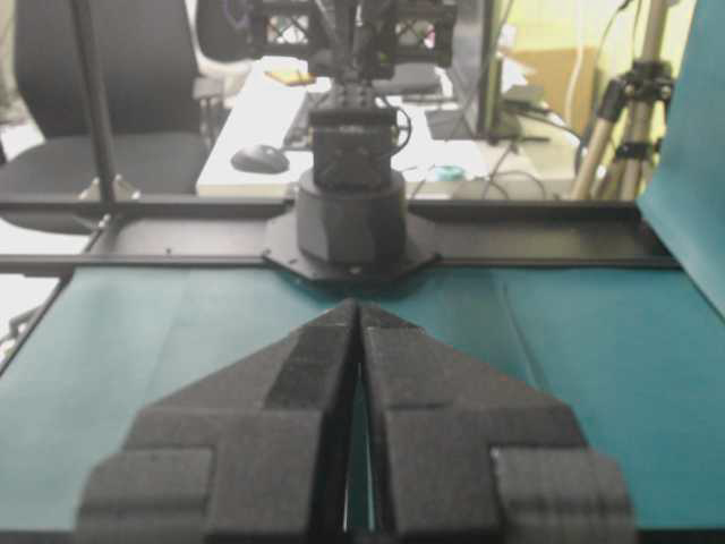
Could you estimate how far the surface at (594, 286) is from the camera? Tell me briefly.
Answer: That's 0.79 metres.
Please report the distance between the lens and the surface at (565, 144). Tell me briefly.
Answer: Depth: 1.45 metres.
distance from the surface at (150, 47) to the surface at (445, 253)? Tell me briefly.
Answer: Roughly 1.24 metres in a straight line.
